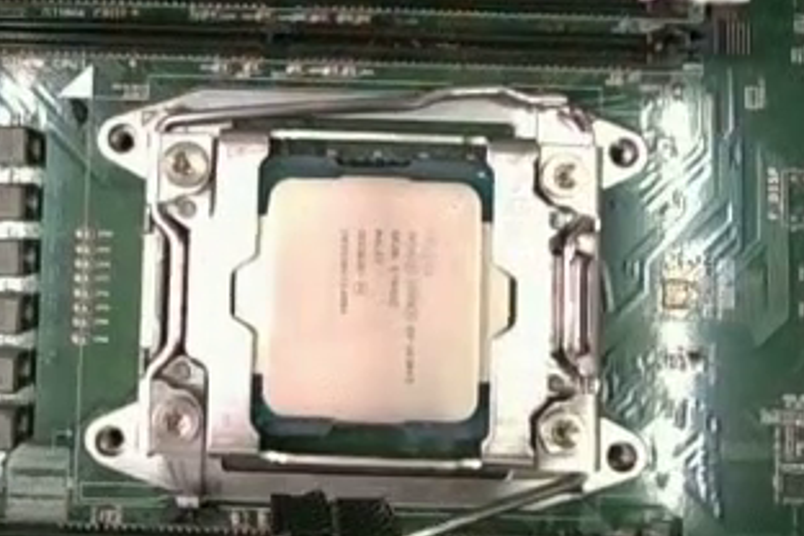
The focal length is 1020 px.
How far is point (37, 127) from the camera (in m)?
0.193
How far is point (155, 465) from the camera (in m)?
0.186
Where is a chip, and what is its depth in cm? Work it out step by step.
Pixel: (364, 287)
Edge pixels: (238, 298), (485, 298)
Apparent size = 485 - 238 = 247 px
Actual size ~ 4.4 cm
Depth = focal length * actual size / apparent size = 1020 * 4.4 / 247 = 18.2 cm
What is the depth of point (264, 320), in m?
0.184
